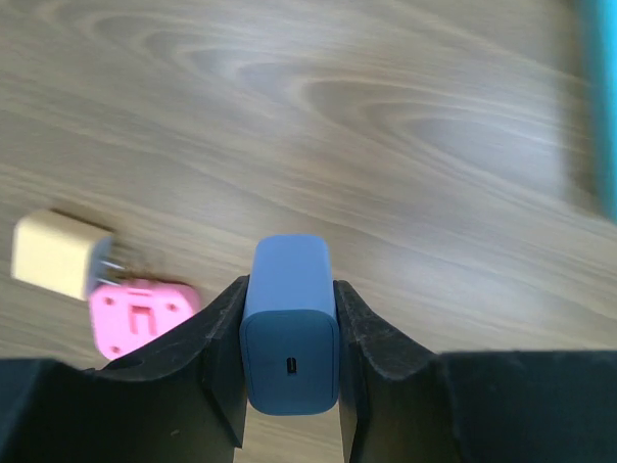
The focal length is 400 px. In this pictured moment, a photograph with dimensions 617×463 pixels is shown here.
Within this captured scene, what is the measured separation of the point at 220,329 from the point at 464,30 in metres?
0.186

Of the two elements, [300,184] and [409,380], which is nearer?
[409,380]

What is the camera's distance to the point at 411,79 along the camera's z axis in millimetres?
205

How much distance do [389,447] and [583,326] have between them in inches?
9.68

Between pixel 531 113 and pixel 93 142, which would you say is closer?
pixel 531 113

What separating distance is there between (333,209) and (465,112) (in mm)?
86

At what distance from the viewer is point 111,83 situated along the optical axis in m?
0.216

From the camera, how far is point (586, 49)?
194 mm

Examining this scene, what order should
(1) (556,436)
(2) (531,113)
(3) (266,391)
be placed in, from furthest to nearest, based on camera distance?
(2) (531,113)
(3) (266,391)
(1) (556,436)

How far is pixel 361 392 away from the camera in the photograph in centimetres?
7.3

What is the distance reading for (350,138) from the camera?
0.217 meters

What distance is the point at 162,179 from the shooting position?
0.232 m

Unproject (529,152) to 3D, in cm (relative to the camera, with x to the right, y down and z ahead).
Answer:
(11.8, -4.2, 21.2)

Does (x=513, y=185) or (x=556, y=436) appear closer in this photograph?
(x=556, y=436)

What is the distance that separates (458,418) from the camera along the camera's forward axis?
0.034 meters

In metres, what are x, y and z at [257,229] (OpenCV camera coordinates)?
(-0.030, -0.001, 0.238)

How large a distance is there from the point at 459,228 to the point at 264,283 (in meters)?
0.149

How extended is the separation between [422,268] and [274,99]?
129 mm

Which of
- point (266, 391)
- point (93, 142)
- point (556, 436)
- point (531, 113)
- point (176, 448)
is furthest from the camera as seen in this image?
point (93, 142)

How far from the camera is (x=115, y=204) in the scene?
0.784 ft

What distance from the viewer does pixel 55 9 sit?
20.6 centimetres

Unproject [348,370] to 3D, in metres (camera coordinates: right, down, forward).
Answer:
(0.009, 0.032, 0.092)

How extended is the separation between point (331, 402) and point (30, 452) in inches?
3.65
